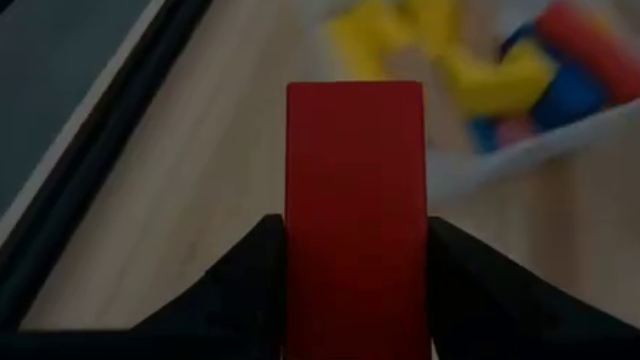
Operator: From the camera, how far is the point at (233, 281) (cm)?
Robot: 7
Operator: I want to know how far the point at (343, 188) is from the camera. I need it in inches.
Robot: 4
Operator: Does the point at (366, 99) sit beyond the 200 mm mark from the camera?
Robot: nope
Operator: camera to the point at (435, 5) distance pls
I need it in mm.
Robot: 266
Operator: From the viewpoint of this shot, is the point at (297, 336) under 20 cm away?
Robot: yep
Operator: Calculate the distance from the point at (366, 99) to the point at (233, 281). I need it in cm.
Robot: 5
